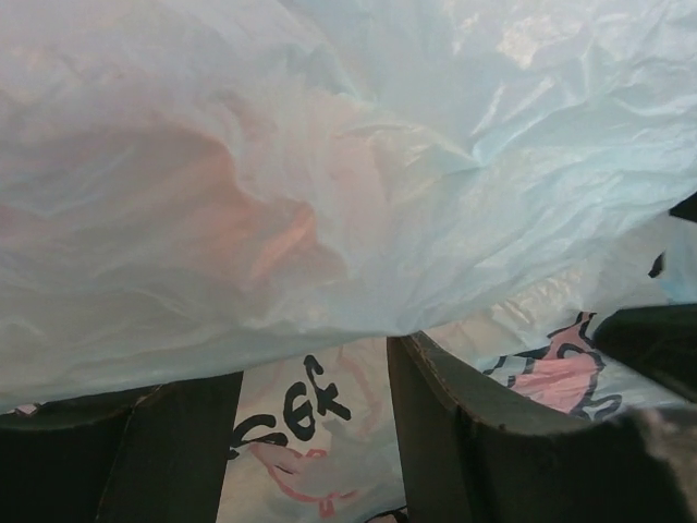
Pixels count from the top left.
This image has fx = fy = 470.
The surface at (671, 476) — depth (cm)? approximately 3cm
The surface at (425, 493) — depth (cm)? approximately 9cm
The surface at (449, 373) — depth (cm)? approximately 9cm
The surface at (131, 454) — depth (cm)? approximately 6cm
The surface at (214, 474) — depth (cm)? approximately 11cm
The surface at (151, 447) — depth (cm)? approximately 7cm
